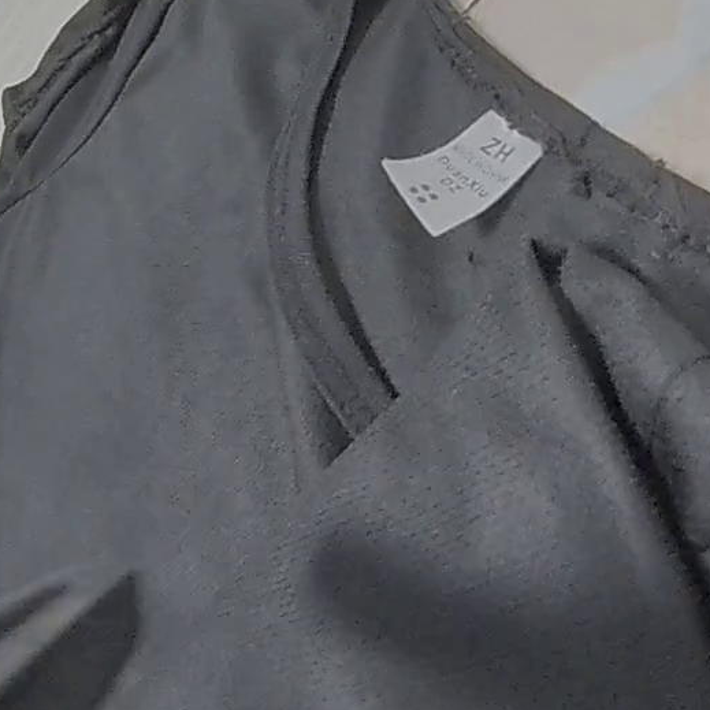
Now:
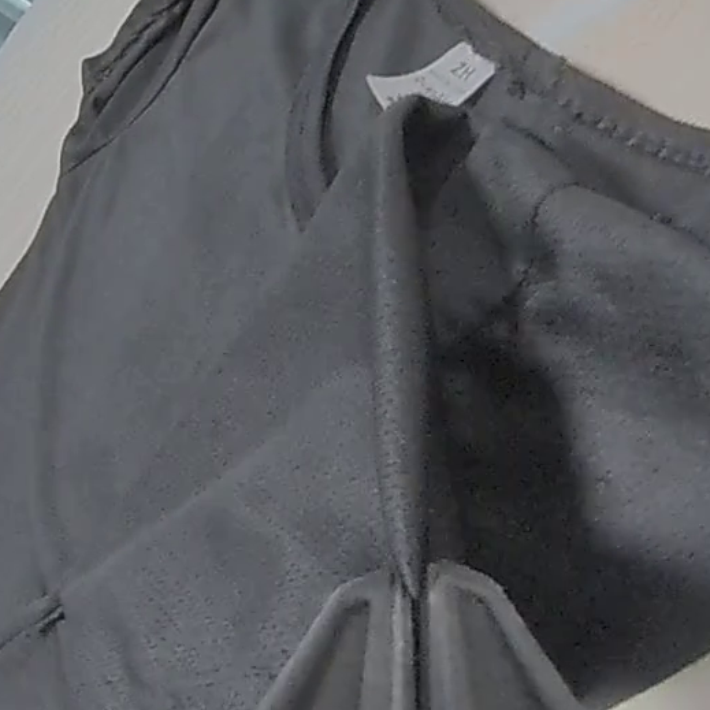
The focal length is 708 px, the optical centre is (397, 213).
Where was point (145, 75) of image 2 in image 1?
[75, 111]
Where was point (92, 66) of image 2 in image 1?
[13, 96]
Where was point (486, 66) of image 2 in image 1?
[528, 146]
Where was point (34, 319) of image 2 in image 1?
out of view
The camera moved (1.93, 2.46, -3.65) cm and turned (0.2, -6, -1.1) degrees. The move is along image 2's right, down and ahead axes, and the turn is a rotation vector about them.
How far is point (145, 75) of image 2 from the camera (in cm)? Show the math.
Same point in image 1: (75, 111)
Lens distortion: too large to triangulate
Depth ≈ 37.4 cm
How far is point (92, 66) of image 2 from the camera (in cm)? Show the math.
Same point in image 1: (13, 96)
Lens distortion: too large to triangulate
Depth ≈ 40.6 cm
